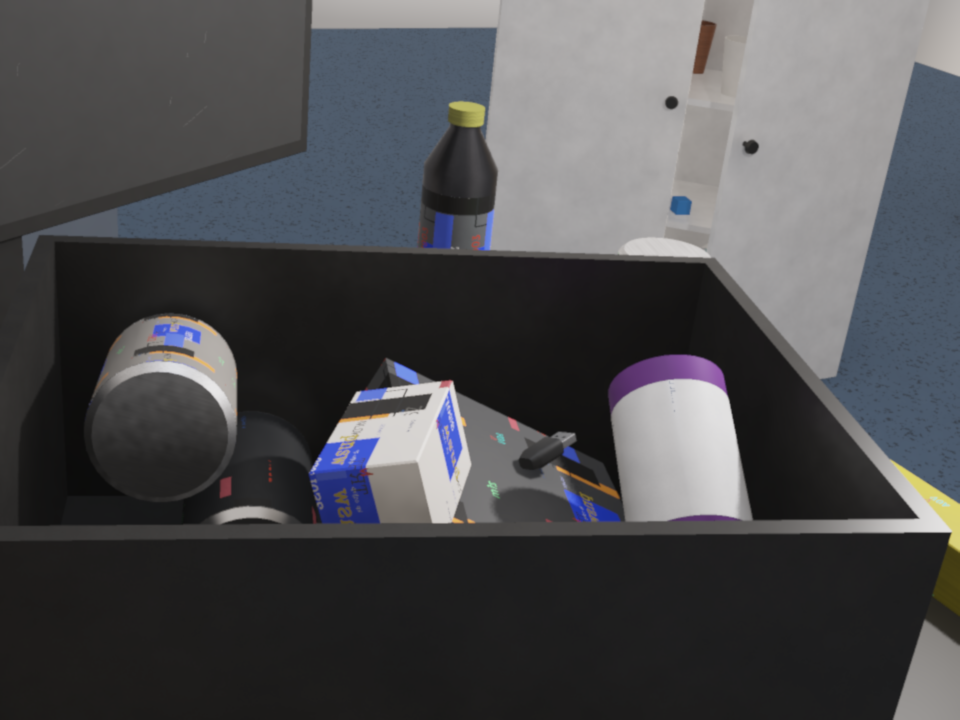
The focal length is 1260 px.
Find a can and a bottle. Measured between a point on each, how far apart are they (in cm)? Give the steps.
Can: pixel (164, 409), depth ~ 62.2 cm
Bottle: pixel (459, 185), depth ~ 104.2 cm
Offset across the image ~ 21.9 cm
Depth offset = 104.2 - 62.2 = 42.0 cm
Distance = sqrt(offset across the image**2 + depth offset**2) = sqrt(21.9**2 + 42.0**2) = 47.4 cm
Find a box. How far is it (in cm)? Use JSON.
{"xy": [394, 458], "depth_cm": 52.1}
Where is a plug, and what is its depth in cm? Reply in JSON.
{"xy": [545, 450], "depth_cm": 67.4}
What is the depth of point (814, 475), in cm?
62.0
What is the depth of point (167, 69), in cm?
88.2
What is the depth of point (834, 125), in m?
2.42
